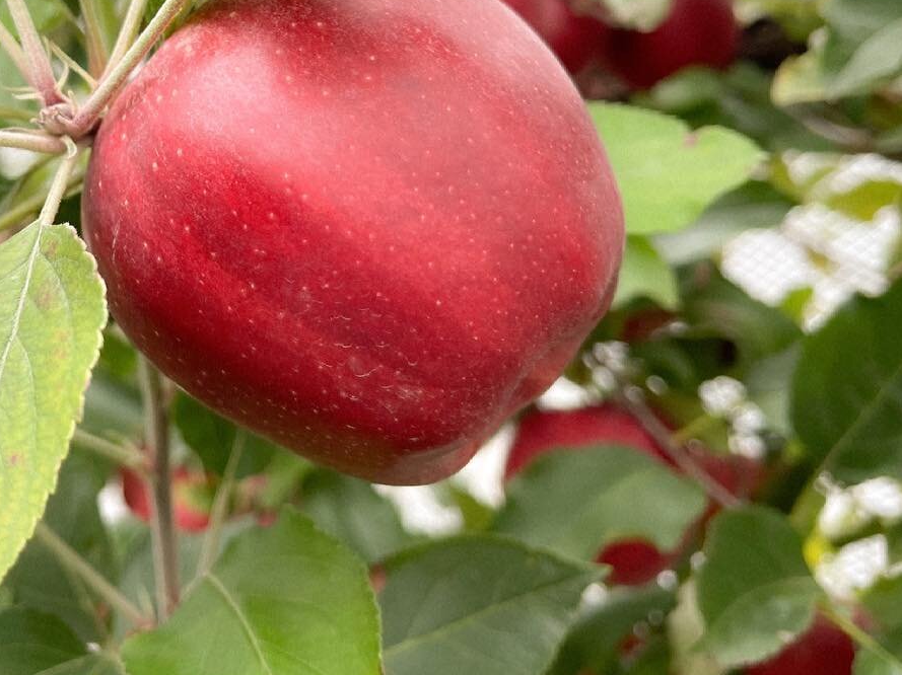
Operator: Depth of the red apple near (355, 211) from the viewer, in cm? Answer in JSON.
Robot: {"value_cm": 23}
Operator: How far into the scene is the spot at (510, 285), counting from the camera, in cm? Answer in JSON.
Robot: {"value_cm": 24}
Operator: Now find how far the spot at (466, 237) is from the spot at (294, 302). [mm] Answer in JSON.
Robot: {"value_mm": 27}
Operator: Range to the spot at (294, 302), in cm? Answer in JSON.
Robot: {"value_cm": 24}
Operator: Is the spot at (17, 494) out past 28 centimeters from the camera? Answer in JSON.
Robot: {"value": false}
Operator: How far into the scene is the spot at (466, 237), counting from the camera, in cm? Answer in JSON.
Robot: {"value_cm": 24}
